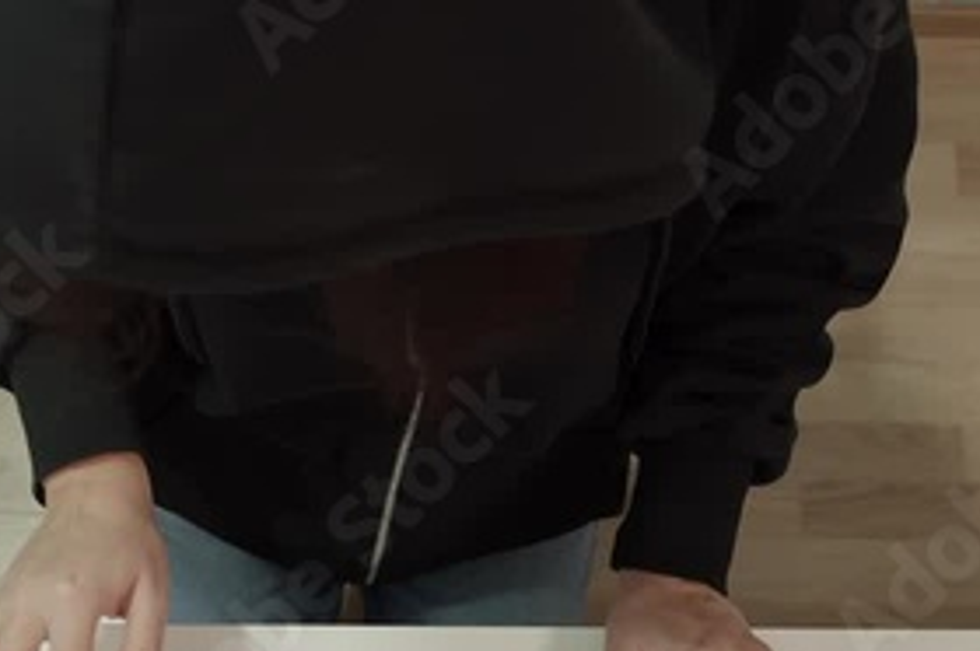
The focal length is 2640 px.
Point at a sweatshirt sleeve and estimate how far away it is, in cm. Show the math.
Pixel: (761, 320)
Endpoints: (642, 565), (908, 33)
Apparent size = sqrt((908 - 642)**2 + (565 - 33)**2) = 595 px
Physical size ~ 34.3 cm
Distance from the camera = focal length * physical size / apparent size = 2640 * 34.3 / 595 = 152.2 cm
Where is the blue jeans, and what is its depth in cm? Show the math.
Pixel: (407, 603)
Endpoints: (173, 582), (586, 589)
Apparent size = sqrt((586 - 173)**2 + (589 - 582)**2) = 413 px
Physical size ~ 28.7 cm
Distance from the camera = focal length * physical size / apparent size = 2640 * 28.7 / 413 = 183.5 cm
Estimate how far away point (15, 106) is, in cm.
101.1
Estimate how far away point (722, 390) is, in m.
1.53
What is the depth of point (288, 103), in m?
1.03
